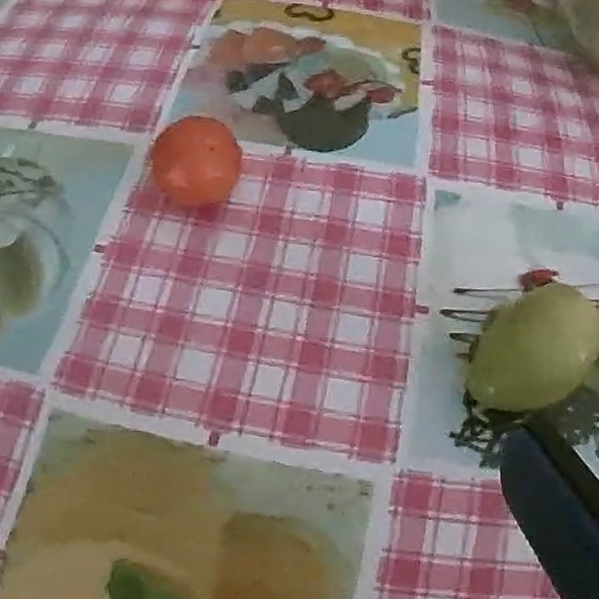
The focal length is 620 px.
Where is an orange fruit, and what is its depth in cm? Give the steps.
Pixel: (194, 160)
Edge pixels: (149, 163), (242, 163)
Apparent size = 242 − 149 = 93 px
True size ≈ 3.7 cm
Depth = focal length × true size ÷ apparent size = 620 × 3.7 ÷ 93 = 24.7 cm
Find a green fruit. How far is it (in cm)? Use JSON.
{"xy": [536, 345], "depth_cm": 18.4}
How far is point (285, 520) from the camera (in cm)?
18.5
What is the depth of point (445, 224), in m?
0.25
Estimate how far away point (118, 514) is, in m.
0.19
